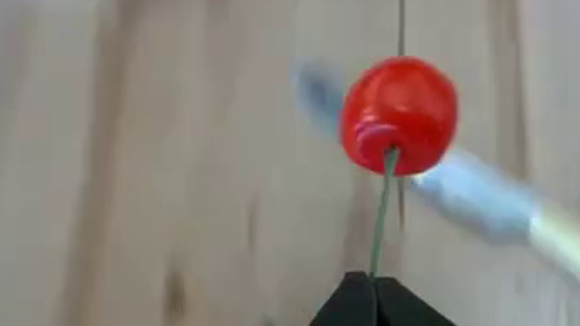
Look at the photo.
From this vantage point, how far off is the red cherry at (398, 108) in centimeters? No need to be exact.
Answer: 11
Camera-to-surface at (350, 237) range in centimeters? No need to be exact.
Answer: 19
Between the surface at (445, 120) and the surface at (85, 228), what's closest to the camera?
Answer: surface at (445, 120)
